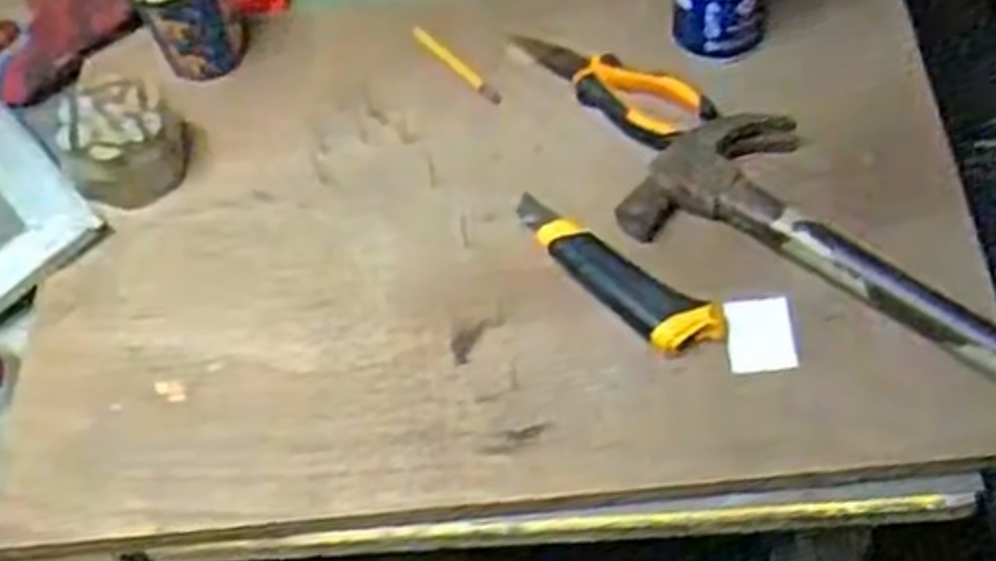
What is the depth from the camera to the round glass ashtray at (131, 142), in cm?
81.9
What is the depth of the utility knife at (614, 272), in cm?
76.3
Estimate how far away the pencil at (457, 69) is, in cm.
87.7
